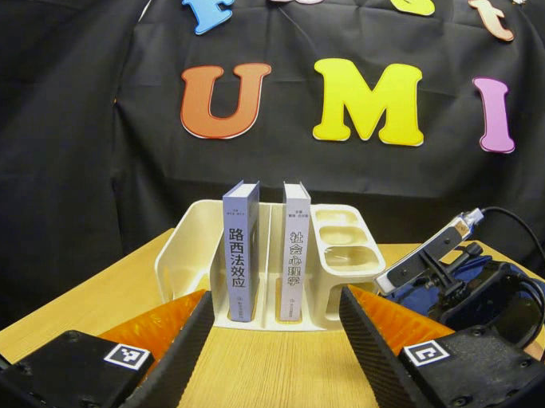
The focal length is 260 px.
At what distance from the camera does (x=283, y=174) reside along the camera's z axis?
0.713 m

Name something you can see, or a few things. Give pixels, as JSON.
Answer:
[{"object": "wooden table", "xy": [259, 382]}, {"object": "cream bookshelf", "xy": [184, 259]}]

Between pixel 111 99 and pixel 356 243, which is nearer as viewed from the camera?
pixel 356 243

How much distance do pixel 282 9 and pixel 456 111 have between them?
703 millimetres

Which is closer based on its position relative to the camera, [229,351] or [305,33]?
[229,351]

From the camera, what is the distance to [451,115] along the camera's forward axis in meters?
0.585

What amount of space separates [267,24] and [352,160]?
60.0 cm

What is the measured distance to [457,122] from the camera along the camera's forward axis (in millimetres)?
584

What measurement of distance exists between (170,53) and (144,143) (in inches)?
15.15

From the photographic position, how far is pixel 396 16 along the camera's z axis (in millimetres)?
543

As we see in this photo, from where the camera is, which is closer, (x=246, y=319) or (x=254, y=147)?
(x=246, y=319)

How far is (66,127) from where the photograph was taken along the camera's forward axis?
56.1cm

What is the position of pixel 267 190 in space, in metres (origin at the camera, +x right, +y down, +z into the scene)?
(-0.014, -0.045, 0.727)

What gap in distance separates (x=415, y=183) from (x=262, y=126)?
49.2 cm

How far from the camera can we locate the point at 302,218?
0.305 meters

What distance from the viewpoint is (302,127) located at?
2.236ft

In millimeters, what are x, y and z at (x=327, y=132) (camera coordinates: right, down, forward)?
(156, -227, 673)

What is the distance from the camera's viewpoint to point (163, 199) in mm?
795
